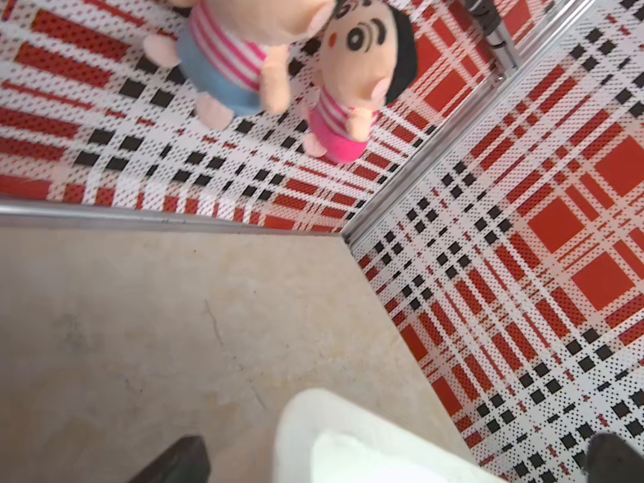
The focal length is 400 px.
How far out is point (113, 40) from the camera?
398 mm

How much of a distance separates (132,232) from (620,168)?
2.363ft

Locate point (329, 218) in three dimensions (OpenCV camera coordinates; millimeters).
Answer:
(22, -45, 822)

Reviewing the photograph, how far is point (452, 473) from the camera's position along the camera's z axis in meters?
0.184

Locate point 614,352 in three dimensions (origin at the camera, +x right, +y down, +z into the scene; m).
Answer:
(0.482, 0.173, 0.588)

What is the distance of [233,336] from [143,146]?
23.6 cm

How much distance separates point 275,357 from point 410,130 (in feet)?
1.451

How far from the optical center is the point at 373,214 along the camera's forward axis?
34.12 inches

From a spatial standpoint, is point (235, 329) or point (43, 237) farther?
point (235, 329)

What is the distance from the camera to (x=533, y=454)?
668 mm

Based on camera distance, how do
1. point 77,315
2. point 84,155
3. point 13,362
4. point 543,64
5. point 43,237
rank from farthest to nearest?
point 543,64 → point 84,155 → point 43,237 → point 77,315 → point 13,362

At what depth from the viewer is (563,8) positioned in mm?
616

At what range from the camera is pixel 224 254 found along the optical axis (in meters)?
0.593

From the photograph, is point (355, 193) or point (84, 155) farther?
point (355, 193)

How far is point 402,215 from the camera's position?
0.842 m

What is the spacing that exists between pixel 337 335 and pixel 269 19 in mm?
449

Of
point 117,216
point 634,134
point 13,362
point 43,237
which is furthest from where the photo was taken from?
point 634,134

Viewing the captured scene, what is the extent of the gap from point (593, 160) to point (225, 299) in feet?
2.022

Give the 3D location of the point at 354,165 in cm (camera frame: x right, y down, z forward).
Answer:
(6.5, -13.1, 73.5)

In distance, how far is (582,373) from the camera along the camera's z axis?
0.618m

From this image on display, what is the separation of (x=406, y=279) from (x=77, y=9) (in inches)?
25.73

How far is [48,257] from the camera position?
43.6 cm

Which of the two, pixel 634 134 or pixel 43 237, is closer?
pixel 43 237
